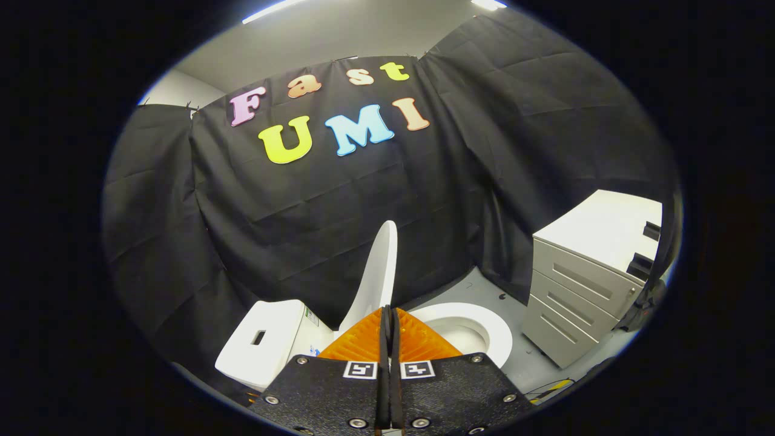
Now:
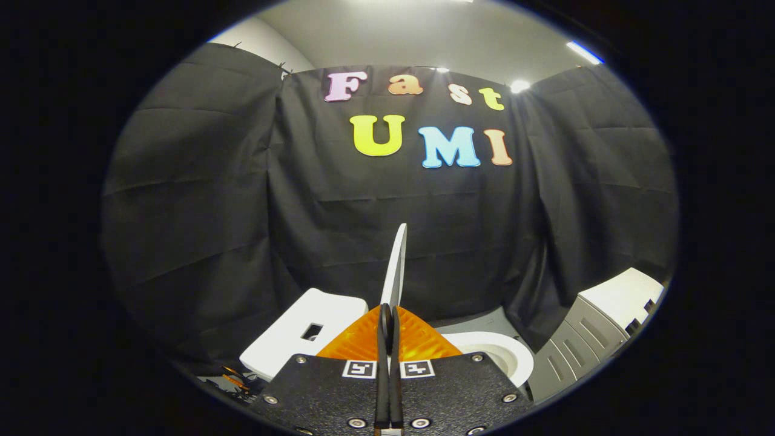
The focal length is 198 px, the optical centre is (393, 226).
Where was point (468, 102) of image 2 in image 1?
[370, 81]
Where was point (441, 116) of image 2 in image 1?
[344, 103]
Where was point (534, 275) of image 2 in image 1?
[495, 227]
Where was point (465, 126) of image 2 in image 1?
[370, 105]
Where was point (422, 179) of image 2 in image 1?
[341, 168]
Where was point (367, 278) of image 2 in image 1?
[326, 280]
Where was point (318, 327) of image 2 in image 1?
[263, 332]
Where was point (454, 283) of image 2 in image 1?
[413, 258]
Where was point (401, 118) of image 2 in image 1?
[305, 118]
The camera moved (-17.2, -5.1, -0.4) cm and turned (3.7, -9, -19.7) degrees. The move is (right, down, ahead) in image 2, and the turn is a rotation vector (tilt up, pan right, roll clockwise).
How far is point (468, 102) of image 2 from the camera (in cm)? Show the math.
In image 1: (370, 81)
Lens distortion: too large to triangulate
Estimated depth ≈ 113.7 cm
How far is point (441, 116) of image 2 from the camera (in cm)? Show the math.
In image 1: (344, 103)
Lens distortion: too large to triangulate
Estimated depth ≈ 111.6 cm
